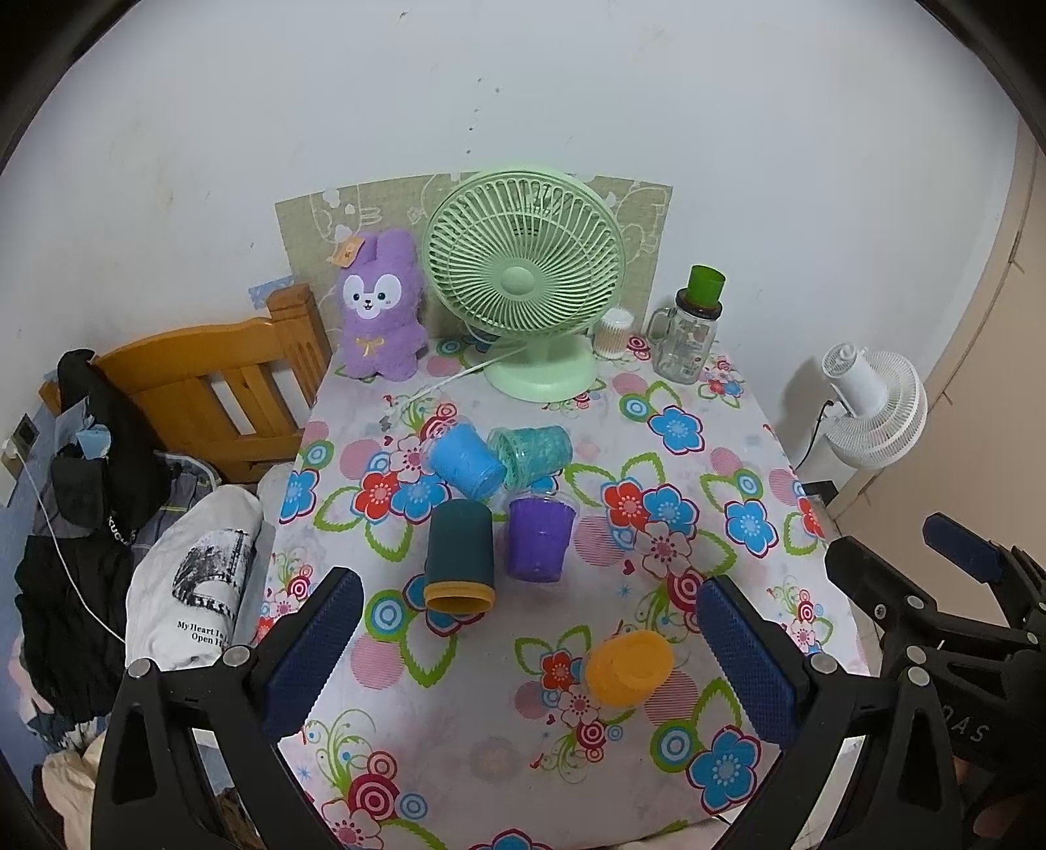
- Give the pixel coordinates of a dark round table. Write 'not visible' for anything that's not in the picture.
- not visible
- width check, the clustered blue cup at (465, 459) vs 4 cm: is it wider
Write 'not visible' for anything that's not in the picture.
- Yep
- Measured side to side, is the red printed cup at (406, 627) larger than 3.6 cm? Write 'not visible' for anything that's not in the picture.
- not visible
